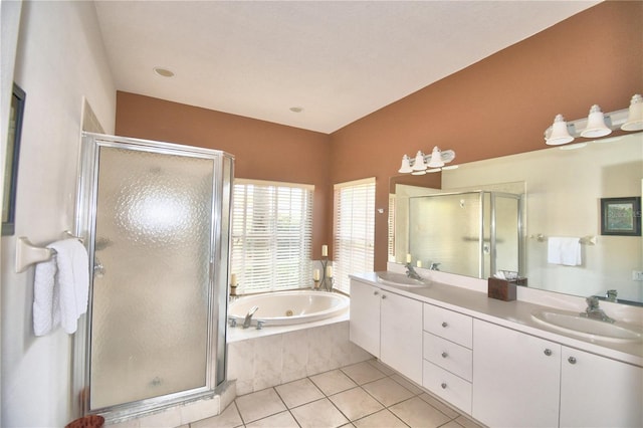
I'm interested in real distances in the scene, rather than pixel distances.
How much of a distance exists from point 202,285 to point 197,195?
68 cm

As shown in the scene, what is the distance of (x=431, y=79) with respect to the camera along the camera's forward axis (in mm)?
2562

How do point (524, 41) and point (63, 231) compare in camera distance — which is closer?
point (63, 231)

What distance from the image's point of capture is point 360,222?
11.9ft

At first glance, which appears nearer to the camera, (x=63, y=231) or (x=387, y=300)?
(x=63, y=231)

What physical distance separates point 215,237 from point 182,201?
1.16ft

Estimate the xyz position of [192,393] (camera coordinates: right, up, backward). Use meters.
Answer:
(-0.94, -1.31, -2.09)

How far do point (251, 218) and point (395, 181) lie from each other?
1839mm

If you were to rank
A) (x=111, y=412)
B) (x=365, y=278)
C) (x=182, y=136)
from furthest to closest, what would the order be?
(x=182, y=136), (x=365, y=278), (x=111, y=412)

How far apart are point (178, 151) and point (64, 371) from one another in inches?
56.9

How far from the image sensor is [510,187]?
2039mm

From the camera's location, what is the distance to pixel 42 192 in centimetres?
116

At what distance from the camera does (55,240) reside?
4.39 feet

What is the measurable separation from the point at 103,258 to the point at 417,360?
2228 mm

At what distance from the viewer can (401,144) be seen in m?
2.98

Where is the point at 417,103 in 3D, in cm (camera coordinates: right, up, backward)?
(94, 107, -278)

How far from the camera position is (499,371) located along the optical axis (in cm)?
153

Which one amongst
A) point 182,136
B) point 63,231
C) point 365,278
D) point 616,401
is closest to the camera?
point 616,401

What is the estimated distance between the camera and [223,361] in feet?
7.42

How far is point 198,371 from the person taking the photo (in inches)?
83.9

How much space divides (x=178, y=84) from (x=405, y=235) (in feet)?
8.78

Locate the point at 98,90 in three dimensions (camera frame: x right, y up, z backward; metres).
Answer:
(-1.62, 0.89, -2.07)

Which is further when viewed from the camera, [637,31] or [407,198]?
[407,198]
